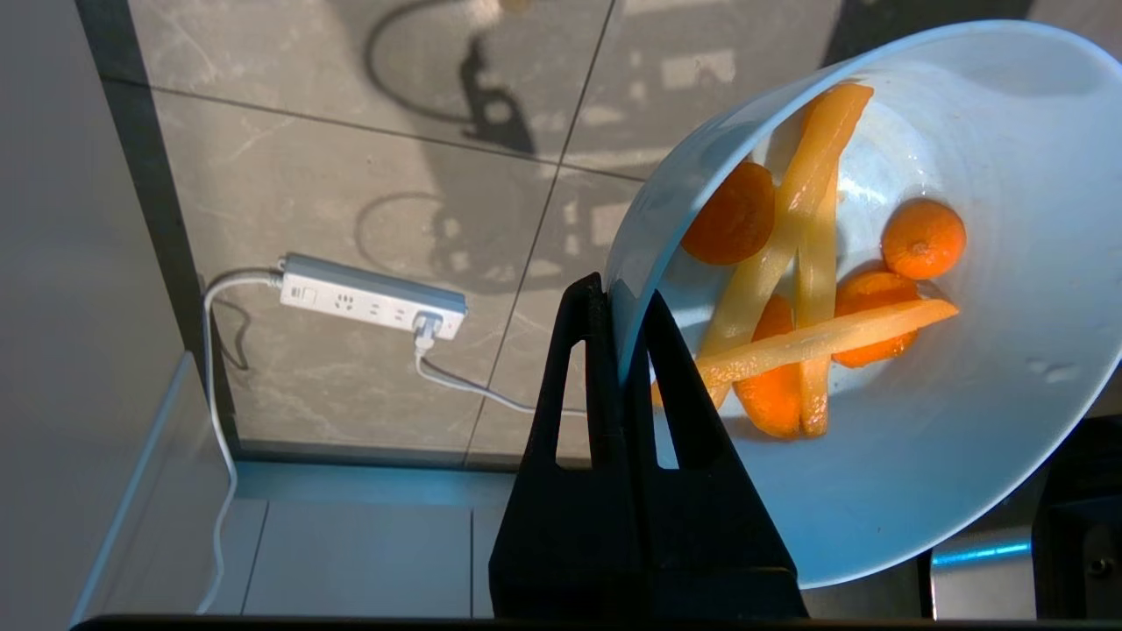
object width the power strip (centimeters): 6.1
est. length of the power strip (centimeters): 21.1
